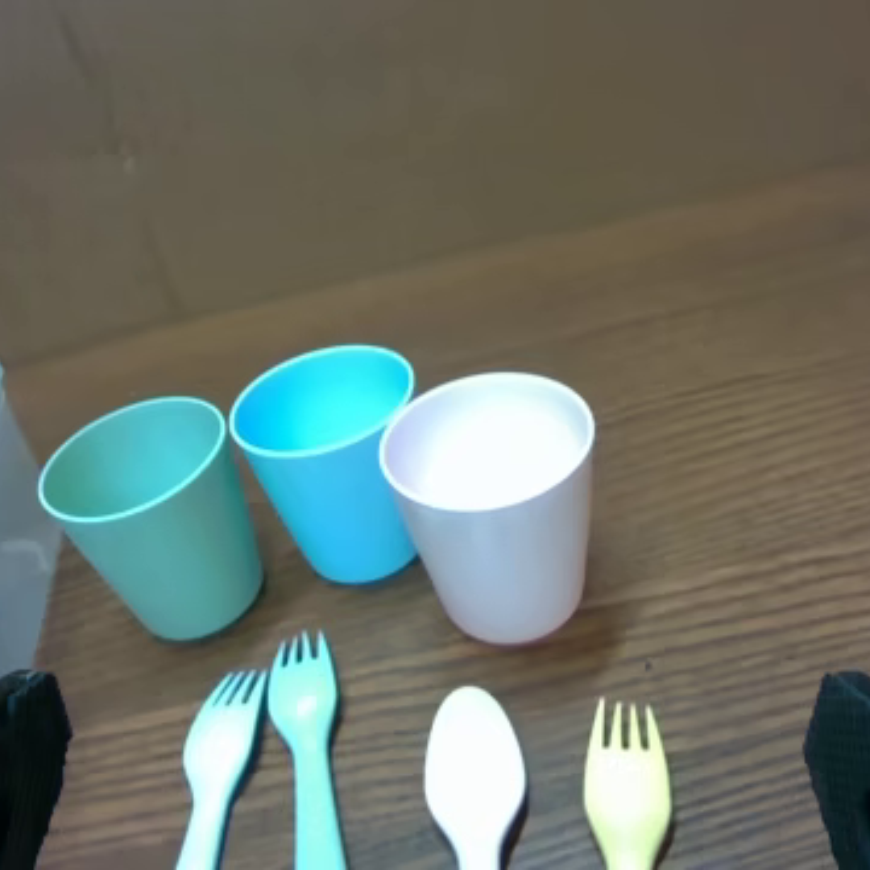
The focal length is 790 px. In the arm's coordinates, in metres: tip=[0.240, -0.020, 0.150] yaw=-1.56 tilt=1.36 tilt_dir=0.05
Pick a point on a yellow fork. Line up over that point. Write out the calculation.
Yellow fork: pixel (629, 801)
Going straight down, the gripper lands: below the image
Gap right in the image ≈ 0.033 m
Gap up in the image ≈ 0.067 m
Image right, in the arm's axes = (cos(yaw), sin(yaw)) = (cos(-1.56), sin(-1.56)) = (0.011, -1.000)
Image up, in the arm's axes = (-sin(yaw), cos(yaw)) = (1.000, 0.011)
Move = gap right · image right + gap up · image up = 0.033 · (0.011, -1.000) + 0.067 · (1.000, 0.011) = (0.067, -0.032) m
Target = tip + move = (0.240, -0.020) + (0.067, -0.032) = (0.307, -0.052) m
Length of the move = √(0.067² + (-0.032)²) = 0.074 m
Lined up before moving (within 0.02 m)? 0.074 ≥ 0.02, so no
